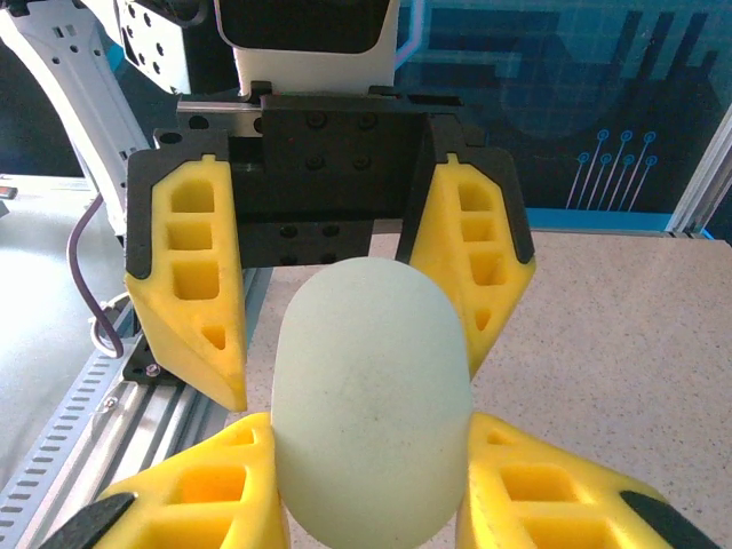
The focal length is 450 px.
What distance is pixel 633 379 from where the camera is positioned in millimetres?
496

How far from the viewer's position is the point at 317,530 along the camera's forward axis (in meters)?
0.080

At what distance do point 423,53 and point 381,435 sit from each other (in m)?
0.670

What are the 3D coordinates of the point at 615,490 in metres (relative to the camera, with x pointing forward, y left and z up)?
(0.062, -0.035, -0.030)

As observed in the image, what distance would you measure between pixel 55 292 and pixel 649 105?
2.937 ft

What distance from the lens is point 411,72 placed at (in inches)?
26.09

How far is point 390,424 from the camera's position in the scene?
0.084 metres

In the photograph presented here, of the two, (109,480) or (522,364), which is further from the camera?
(522,364)

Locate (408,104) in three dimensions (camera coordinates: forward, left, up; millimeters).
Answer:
(150, -14, 58)

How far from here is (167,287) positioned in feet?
0.343

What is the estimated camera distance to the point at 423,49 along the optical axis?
0.642 meters

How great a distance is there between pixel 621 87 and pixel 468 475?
0.766 metres

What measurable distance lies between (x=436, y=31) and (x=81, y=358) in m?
0.621

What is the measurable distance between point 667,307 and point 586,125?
0.306m

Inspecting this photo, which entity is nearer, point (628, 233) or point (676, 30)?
point (676, 30)

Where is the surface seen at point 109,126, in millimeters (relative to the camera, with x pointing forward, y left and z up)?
(394, 229, 136)

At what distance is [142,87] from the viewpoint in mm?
670

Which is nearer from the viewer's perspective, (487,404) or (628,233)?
(487,404)

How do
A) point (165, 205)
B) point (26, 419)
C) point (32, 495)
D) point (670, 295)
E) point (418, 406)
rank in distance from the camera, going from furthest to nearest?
point (670, 295)
point (26, 419)
point (32, 495)
point (165, 205)
point (418, 406)

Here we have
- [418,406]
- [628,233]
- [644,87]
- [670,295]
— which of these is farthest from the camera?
[628,233]

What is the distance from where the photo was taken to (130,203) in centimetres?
11.2

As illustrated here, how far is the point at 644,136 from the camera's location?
710mm

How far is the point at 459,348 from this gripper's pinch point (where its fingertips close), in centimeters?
2.7

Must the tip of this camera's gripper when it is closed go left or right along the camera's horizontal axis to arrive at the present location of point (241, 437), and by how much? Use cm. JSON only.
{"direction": "left", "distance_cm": 2.4}

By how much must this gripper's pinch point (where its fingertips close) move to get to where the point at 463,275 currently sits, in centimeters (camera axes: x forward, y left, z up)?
(2.9, -2.5, 3.6)

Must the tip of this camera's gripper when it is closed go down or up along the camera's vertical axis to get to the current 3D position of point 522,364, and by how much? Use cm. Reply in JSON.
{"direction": "down", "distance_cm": 6.3}

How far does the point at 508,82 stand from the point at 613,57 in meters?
0.148
